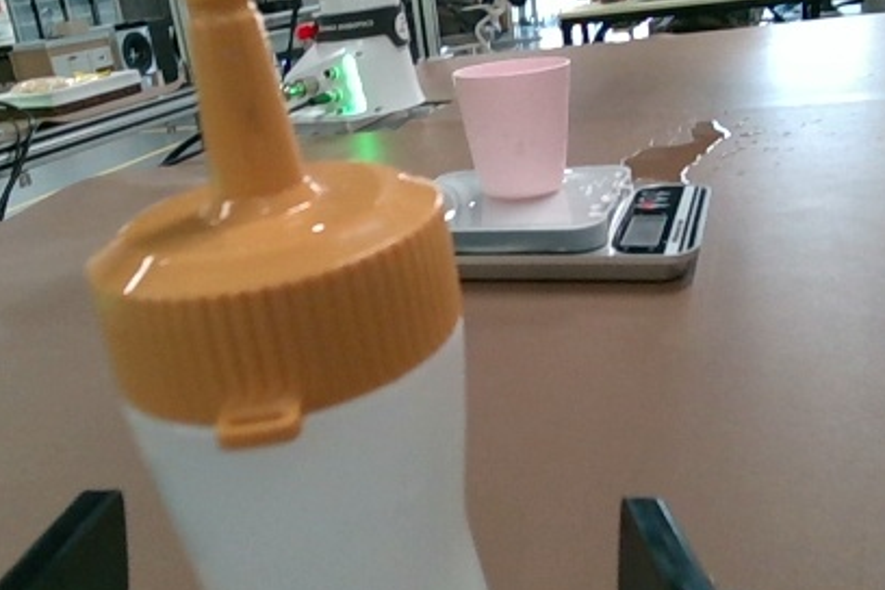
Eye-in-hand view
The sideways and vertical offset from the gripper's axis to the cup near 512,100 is 6.3 centimetres right and 8.4 centimetres up.
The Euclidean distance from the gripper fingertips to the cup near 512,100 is 38.3 centimetres.
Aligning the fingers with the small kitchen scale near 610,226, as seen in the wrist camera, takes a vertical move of 0.7 centimetres up.
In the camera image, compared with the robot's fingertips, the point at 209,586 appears lower.
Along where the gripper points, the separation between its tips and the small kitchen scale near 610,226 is 35.6 centimetres.
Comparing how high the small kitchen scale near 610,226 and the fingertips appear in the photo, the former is higher.
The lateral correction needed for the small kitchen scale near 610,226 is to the right.
